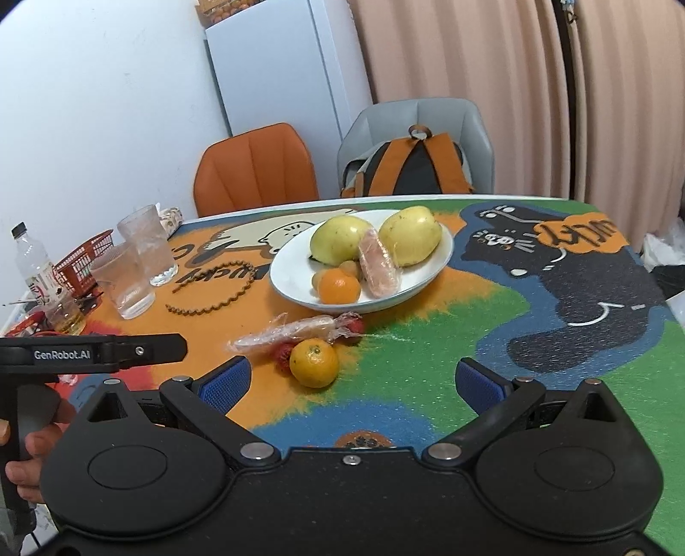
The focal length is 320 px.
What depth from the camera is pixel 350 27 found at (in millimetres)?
1106

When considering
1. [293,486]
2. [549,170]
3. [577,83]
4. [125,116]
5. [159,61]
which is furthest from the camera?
[549,170]

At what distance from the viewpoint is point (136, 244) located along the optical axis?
1.374 ft

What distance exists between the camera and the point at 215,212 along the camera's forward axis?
1130mm

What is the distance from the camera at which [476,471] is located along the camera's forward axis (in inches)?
1.92

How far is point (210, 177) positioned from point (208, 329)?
0.958 meters

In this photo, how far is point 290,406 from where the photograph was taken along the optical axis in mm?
242

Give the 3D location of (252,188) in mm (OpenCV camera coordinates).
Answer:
(-386, -363, 1169)

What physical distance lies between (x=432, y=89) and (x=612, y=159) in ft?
3.256

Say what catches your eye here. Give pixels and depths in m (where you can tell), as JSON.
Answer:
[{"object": "red basket", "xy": [86, 261]}, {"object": "loose orange", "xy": [313, 363], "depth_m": 0.237}, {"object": "wrapped pomelo segment", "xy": [379, 263], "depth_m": 0.313}, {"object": "red fruit", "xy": [283, 359], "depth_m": 0.262}, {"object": "white plate", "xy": [296, 280], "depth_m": 0.362}, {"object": "bottle", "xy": [31, 261]}]

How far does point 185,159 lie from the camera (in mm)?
1034

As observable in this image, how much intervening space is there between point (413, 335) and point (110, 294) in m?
0.428

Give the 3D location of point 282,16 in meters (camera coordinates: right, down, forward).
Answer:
(-0.259, -0.993, 0.867)

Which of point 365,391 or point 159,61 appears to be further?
point 159,61

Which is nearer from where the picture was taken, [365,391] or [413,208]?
[365,391]

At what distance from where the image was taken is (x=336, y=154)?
1.164 m

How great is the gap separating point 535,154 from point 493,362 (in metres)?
1.509

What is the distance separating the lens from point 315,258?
0.385 metres
